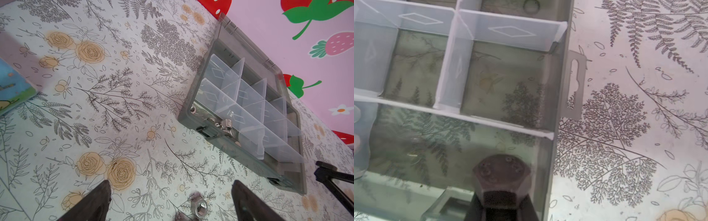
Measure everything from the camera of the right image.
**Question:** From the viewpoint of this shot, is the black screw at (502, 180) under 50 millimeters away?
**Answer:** no

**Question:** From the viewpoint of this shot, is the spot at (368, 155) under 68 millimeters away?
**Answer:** no

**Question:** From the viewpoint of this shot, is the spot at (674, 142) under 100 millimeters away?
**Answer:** no

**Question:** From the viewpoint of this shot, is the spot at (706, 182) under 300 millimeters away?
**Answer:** yes

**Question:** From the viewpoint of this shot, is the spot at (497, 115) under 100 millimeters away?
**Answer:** no

